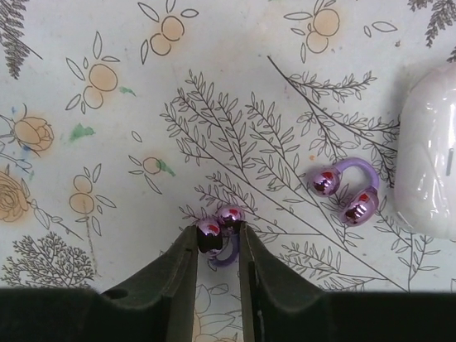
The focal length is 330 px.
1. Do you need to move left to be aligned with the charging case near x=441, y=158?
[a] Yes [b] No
b
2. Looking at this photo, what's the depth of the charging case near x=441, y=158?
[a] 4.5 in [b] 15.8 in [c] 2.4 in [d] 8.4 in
a
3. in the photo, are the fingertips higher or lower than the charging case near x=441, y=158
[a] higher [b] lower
b
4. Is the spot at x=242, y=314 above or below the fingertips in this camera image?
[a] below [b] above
a
